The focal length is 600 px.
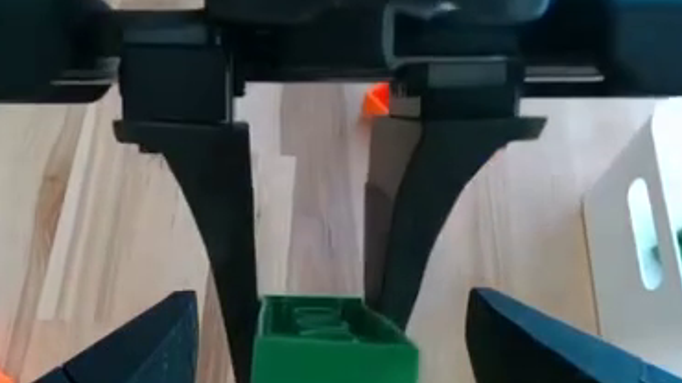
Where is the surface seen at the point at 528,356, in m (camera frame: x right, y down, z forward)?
(0.026, 0.023, 0.085)

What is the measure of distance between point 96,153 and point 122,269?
0.251 ft

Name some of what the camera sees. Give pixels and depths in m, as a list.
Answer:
- block (330,367): 0.117 m

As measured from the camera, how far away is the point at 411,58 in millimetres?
142

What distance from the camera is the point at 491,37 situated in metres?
0.145

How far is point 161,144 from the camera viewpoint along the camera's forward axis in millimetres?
124

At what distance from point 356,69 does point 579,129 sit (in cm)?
31.3

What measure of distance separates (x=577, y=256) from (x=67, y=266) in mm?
298

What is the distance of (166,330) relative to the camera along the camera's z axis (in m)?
0.083

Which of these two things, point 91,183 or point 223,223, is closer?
point 223,223

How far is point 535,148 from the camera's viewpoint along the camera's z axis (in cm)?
40.0

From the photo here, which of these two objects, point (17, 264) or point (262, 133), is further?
point (262, 133)

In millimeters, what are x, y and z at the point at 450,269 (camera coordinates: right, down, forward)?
(63, 46, 353)

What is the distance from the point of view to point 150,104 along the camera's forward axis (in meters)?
0.121

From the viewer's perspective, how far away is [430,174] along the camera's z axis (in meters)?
0.147

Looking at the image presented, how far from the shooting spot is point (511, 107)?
0.487 feet

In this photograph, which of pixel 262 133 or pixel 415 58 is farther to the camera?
pixel 262 133

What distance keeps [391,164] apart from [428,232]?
2.0 centimetres
